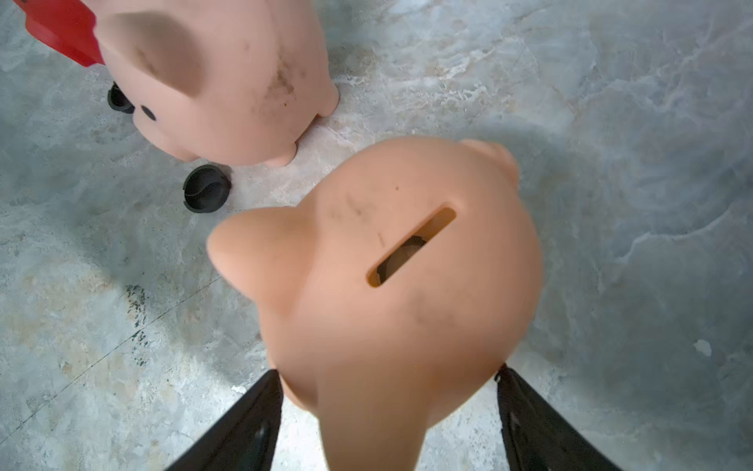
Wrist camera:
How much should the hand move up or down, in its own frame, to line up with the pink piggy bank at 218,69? 0.096m up
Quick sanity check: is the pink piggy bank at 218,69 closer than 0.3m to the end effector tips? yes
